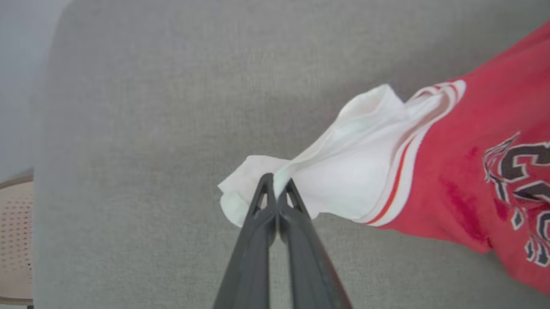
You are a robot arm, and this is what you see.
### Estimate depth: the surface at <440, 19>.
25.2 cm, roughly.

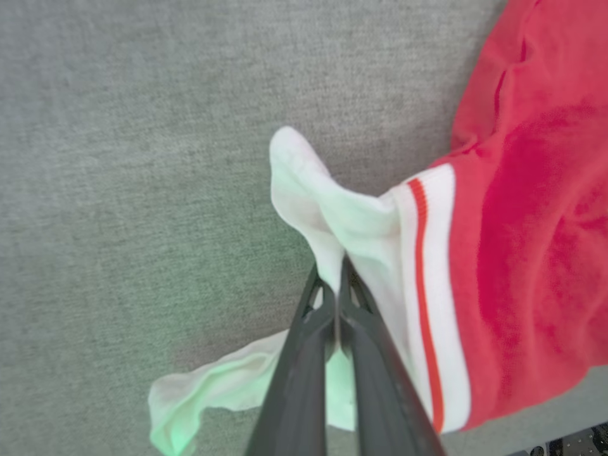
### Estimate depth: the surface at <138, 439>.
12.3 cm, roughly.

